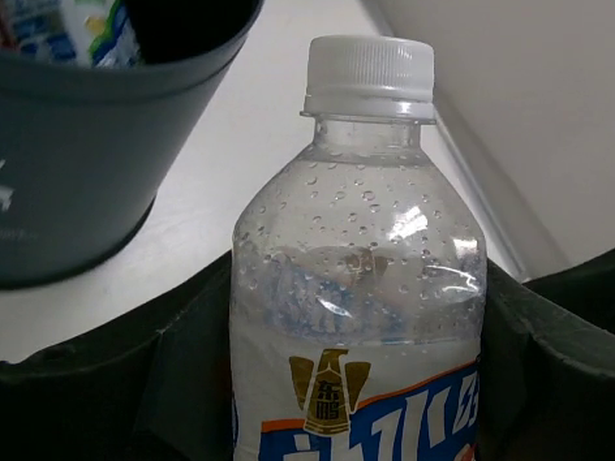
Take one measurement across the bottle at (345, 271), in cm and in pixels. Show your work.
Actual size ≈ 5.4 cm
Edge pixels: (233, 271), (485, 271)
Apparent size = 485 - 233 = 252 px
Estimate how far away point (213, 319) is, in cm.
11.0
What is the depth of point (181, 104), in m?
0.266
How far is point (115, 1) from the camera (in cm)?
32.3
